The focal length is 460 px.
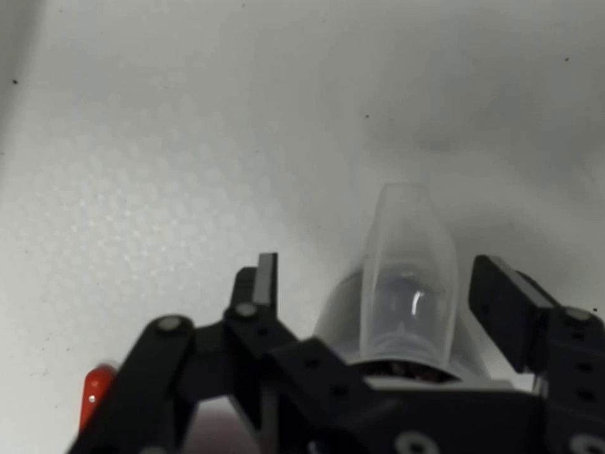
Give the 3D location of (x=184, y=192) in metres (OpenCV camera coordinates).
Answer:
(-0.060, -0.018, 0.234)

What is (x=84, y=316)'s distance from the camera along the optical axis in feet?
0.876

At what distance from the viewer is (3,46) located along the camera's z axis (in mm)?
219

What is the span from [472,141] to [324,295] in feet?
0.338

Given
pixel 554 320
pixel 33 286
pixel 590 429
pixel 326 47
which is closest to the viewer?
pixel 590 429

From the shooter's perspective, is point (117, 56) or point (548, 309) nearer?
point (548, 309)

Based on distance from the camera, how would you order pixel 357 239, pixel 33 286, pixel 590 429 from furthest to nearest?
1. pixel 33 286
2. pixel 357 239
3. pixel 590 429

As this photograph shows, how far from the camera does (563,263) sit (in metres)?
0.218

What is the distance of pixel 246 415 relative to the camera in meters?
0.118

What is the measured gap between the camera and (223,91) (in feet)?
0.708

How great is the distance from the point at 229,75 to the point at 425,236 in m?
0.118

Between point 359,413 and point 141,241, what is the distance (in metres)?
0.193

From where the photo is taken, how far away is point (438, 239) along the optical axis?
0.220m

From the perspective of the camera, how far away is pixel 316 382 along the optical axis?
0.295 ft

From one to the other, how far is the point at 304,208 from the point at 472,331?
0.340ft

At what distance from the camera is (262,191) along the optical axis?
22.8cm

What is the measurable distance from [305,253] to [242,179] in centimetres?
4.9

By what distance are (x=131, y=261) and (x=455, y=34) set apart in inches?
7.68

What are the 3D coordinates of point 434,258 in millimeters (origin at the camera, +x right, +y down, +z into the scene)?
(61, 15, 217)

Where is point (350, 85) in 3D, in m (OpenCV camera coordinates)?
(0.021, -0.063, 0.207)

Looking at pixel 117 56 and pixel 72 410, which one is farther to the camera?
pixel 72 410

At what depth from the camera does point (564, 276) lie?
0.219 m

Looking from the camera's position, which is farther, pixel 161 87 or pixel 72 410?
pixel 72 410
